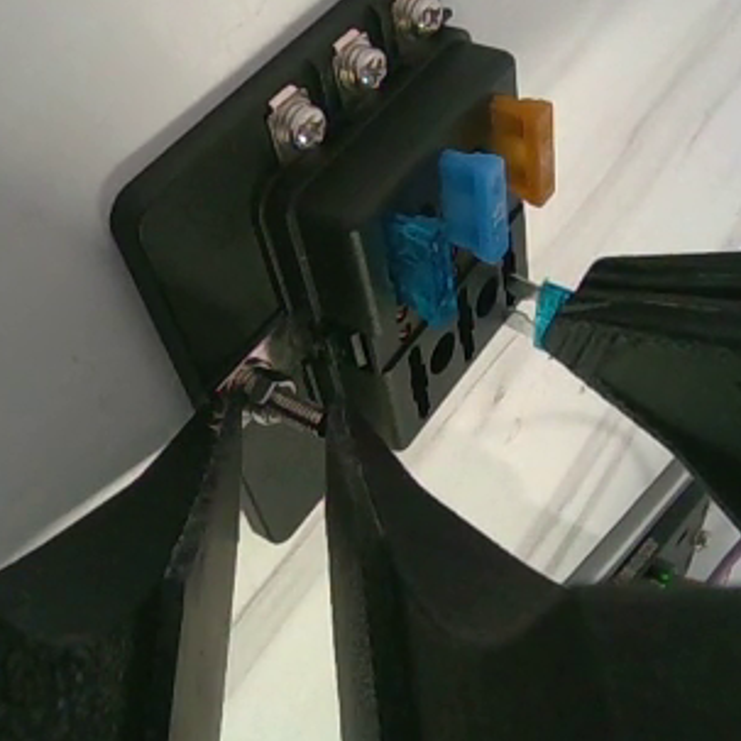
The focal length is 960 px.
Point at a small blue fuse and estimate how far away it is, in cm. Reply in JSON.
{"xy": [473, 191], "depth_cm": 14.5}
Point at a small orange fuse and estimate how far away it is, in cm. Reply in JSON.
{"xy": [522, 121], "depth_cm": 15.2}
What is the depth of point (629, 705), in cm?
3.1
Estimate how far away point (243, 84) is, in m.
0.138
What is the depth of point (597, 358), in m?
0.163
